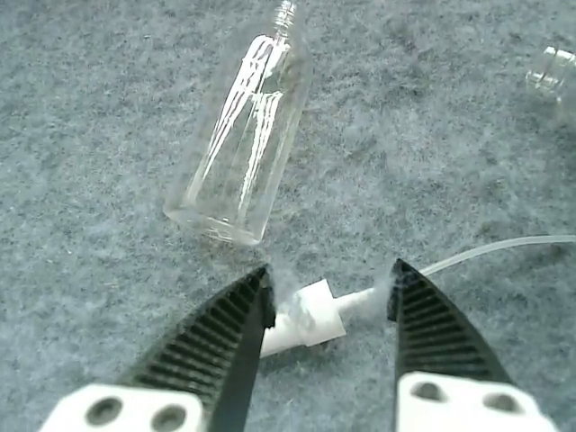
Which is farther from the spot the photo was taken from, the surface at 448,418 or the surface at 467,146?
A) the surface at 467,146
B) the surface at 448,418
A)
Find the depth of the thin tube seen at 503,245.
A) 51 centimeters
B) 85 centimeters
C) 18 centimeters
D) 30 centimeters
C)
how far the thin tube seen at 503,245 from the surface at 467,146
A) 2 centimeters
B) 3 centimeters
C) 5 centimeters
C)
